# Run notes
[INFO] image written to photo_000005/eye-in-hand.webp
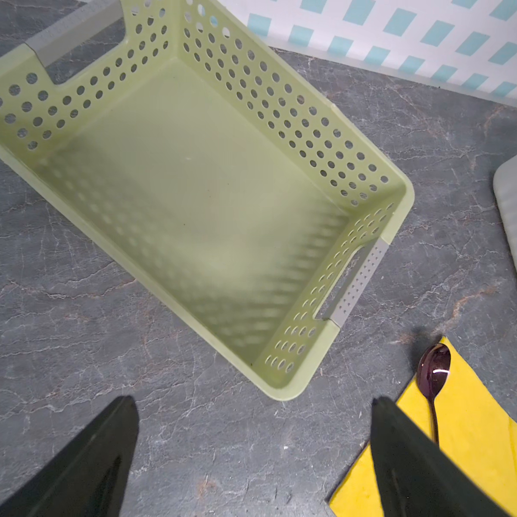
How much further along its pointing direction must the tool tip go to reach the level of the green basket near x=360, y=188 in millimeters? 225
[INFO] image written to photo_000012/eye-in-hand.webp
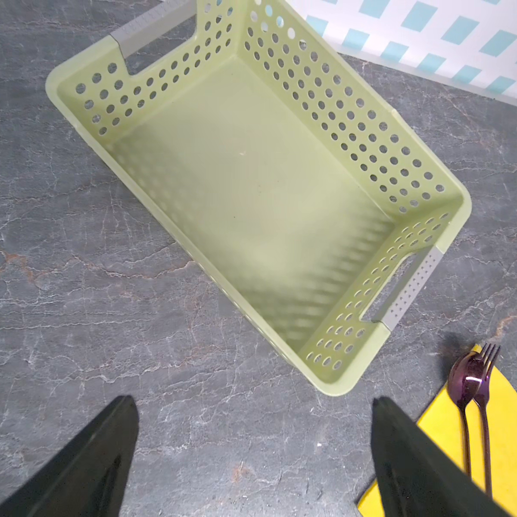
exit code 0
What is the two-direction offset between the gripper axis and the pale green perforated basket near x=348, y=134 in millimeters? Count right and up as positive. (+103, +54)
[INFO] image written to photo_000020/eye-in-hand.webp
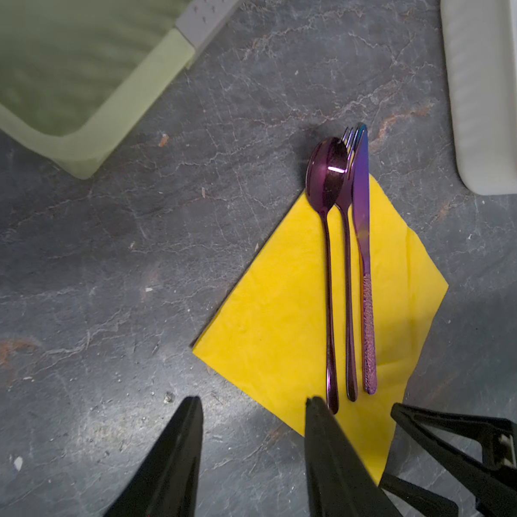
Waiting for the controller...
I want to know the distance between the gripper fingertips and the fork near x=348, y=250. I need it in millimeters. 182
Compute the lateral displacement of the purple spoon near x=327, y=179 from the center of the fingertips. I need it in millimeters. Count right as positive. +61
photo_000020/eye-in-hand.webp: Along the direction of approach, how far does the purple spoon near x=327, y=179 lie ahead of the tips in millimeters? 159
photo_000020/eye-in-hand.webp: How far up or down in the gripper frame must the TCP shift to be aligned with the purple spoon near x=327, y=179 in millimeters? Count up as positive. +34
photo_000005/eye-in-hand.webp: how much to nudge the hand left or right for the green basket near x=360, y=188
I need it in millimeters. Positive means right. +113
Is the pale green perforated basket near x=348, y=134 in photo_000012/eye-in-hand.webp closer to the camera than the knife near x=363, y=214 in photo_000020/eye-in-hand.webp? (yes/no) no
